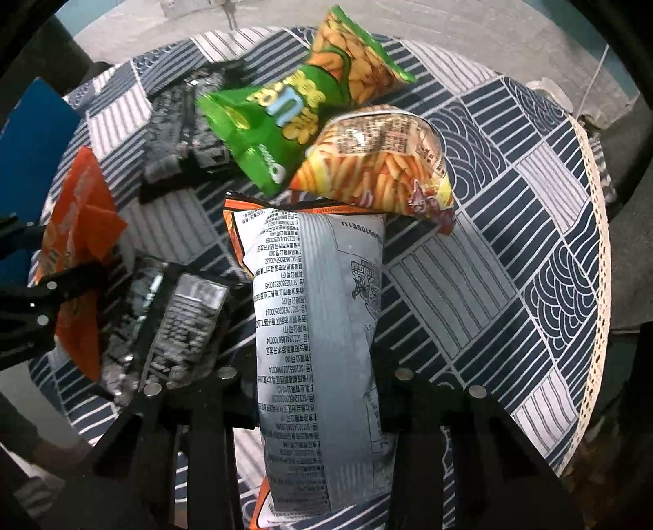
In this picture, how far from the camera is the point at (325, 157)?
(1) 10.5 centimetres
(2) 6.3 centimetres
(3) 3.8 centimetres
(1) 10.5 centimetres
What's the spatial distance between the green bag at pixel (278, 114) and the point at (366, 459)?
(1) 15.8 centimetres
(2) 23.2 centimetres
(1) 15.8 centimetres
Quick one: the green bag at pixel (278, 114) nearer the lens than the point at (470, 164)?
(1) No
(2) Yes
(2) Yes
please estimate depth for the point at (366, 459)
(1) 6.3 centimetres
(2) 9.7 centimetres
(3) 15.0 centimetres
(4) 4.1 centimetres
(1) 6.3 centimetres
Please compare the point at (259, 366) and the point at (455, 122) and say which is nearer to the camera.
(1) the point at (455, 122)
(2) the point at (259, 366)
(2) the point at (259, 366)
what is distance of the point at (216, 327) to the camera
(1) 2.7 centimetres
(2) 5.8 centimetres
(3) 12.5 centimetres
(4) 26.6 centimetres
(3) 12.5 centimetres
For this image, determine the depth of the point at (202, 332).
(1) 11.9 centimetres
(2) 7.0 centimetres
(1) 11.9 centimetres
